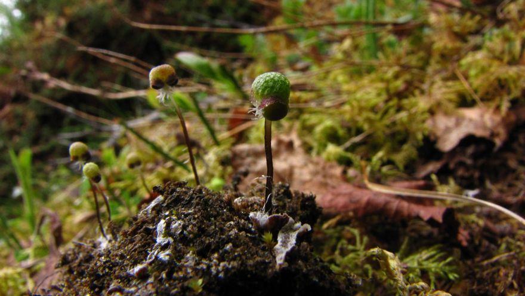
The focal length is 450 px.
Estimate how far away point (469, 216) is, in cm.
6.0
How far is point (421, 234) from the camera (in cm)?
5.9
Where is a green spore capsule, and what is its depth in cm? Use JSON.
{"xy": [271, 95], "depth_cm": 4.2}
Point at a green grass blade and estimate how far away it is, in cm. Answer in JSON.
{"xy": [25, 183], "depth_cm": 9.2}
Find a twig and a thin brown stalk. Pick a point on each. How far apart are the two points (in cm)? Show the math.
Twig: pixel (261, 29), depth ~ 9.0 cm
Thin brown stalk: pixel (268, 165), depth ~ 4.6 cm
Offset across the image ~ 2.5 cm
Depth offset = 9.0 - 4.6 = 4.4 cm
Straight-line distance = sqrt(offset across the image**2 + depth offset**2) = sqrt(2.5**2 + 4.4**2) = 5.1 cm
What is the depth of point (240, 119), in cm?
9.2
